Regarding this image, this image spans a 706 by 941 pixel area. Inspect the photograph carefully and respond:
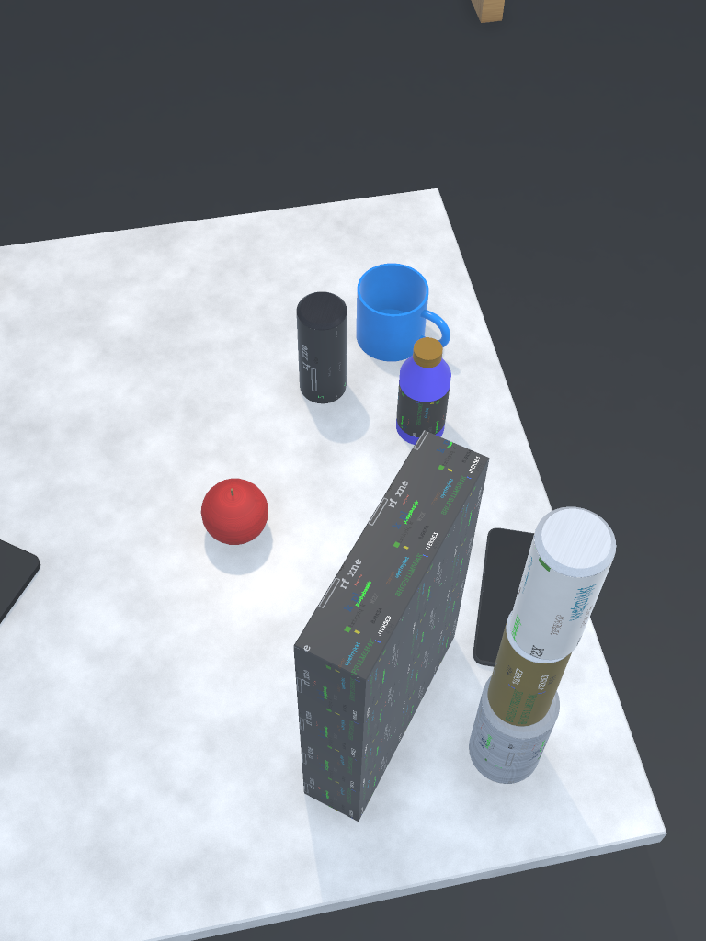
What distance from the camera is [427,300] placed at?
1.273 m

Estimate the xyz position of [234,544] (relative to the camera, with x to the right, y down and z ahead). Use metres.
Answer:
(-0.120, 0.075, 1.158)

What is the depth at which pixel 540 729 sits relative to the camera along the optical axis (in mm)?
947

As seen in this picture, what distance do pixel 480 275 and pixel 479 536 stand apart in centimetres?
121.0

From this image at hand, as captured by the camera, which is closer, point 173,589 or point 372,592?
point 372,592

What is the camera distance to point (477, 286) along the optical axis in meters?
2.286

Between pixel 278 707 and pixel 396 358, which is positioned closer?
pixel 278 707

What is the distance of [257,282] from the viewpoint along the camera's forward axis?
138.8 centimetres

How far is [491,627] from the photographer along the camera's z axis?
112.4 centimetres

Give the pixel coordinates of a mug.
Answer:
(393, 298)

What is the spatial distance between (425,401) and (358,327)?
0.171 metres

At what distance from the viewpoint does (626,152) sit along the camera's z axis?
2.515 meters

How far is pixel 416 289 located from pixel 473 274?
1023 mm

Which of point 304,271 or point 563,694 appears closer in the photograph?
point 563,694

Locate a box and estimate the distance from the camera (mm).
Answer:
[386, 623], 787 mm

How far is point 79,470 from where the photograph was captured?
123.2 cm

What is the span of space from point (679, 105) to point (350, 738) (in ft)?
7.095

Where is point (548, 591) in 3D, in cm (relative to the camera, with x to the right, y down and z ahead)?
(12.9, 8.0, 75.3)

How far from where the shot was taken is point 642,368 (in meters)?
2.173
